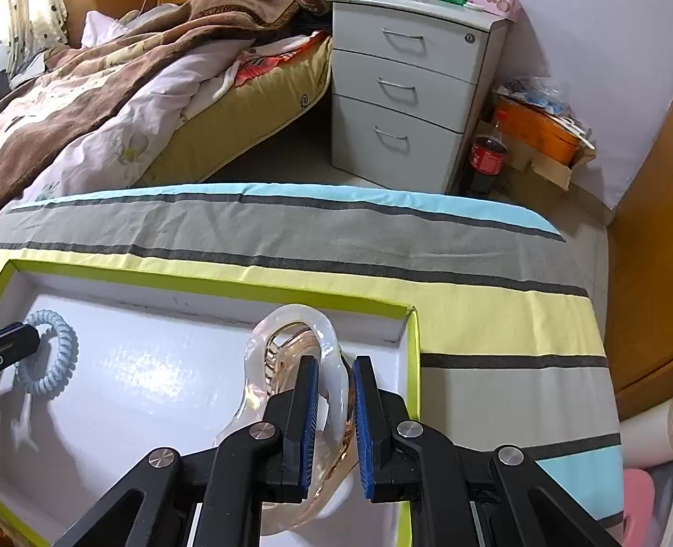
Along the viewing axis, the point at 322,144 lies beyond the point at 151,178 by 0.566 metres.
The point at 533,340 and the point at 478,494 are 0.131 metres apart.
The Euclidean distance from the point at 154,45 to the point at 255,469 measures 1.046 metres.
